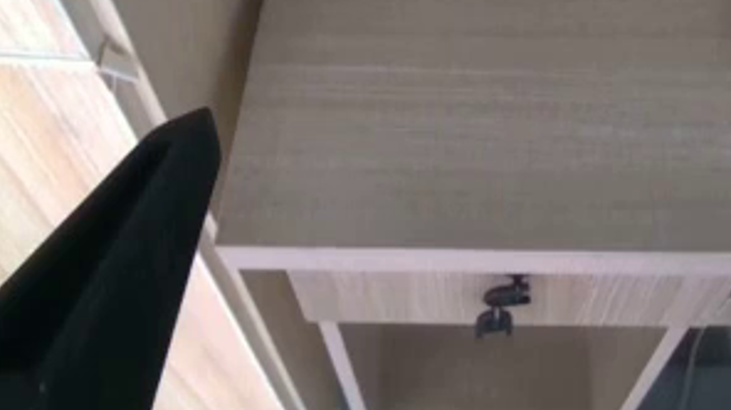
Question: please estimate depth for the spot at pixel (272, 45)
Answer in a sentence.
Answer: The depth is 53.6 centimetres.

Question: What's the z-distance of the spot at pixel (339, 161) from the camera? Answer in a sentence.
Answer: It's roughly 48.6 centimetres from the lens.

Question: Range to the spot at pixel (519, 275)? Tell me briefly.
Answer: Maybe 48.2 centimetres.

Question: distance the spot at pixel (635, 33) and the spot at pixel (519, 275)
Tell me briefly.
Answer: About 17.8 centimetres.

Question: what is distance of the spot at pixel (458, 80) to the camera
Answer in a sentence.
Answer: I'd say 51.1 centimetres.

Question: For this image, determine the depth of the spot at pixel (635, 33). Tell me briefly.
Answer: 52.1 centimetres or so.

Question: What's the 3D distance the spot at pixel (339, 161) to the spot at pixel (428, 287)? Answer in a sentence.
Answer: I get 9.6 centimetres.

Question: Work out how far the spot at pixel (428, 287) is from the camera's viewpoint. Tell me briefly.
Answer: Depth: 51.2 centimetres.

